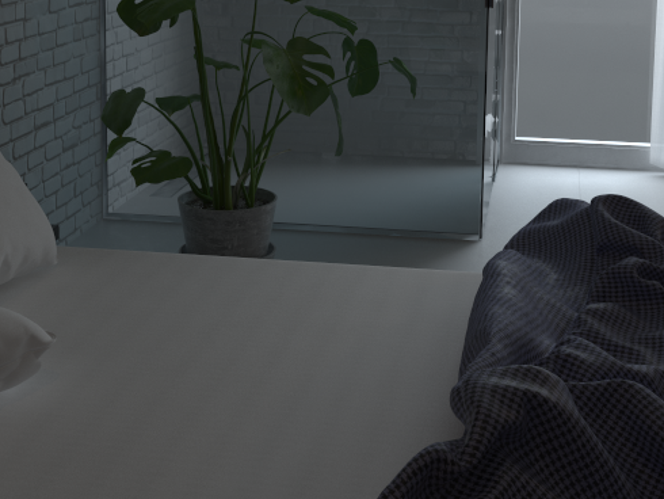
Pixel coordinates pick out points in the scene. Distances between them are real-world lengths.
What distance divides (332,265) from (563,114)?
9.76ft

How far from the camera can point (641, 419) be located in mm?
1578

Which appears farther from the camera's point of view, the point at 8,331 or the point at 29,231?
the point at 29,231

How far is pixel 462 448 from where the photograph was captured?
1.37 metres

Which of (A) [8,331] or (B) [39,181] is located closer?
(A) [8,331]

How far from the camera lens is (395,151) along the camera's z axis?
14.0 ft

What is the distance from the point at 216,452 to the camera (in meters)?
1.83

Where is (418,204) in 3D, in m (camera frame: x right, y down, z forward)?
(0.31, -0.16, 4.30)

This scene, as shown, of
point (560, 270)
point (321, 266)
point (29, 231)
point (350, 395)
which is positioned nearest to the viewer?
point (350, 395)

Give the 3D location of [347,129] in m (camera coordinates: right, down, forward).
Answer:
(0.05, -0.42, 4.27)

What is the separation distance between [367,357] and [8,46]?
1.97 meters

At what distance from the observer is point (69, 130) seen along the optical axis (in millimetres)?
4154

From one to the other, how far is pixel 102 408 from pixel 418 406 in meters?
0.50

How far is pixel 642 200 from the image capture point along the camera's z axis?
15.8ft

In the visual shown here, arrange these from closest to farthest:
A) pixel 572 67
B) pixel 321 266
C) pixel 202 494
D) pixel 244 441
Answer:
pixel 202 494, pixel 244 441, pixel 321 266, pixel 572 67

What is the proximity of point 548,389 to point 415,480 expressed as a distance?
22 cm

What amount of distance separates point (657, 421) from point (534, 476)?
0.75ft

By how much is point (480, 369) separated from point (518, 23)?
3889 millimetres

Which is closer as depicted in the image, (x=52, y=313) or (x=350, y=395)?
(x=350, y=395)

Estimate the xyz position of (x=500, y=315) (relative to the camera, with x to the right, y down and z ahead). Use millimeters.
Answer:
(247, 94, 1778)

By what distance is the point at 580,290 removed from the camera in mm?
2172

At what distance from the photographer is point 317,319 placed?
91.9 inches

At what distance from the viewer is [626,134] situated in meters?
5.33
